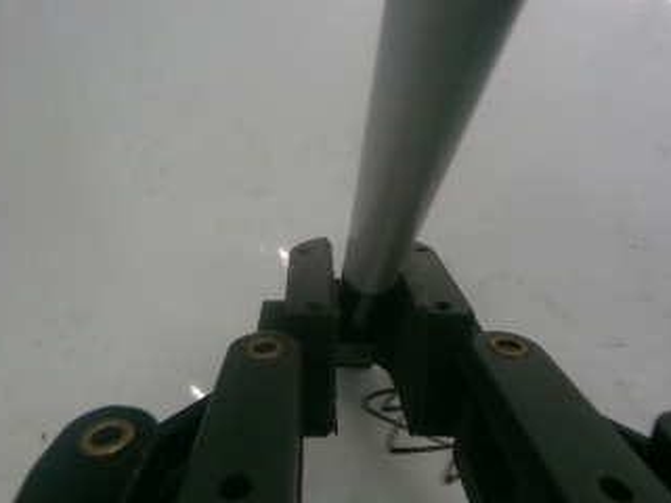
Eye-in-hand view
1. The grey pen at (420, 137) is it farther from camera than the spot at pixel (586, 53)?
no
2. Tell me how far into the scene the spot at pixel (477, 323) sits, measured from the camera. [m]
0.078
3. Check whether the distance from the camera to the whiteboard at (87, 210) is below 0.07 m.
no
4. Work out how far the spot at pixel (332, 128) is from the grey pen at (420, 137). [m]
0.099
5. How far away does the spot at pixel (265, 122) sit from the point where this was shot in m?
0.158
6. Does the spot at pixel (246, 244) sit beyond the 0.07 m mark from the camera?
yes
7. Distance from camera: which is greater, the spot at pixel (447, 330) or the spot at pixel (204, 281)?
spot at pixel (204, 281)
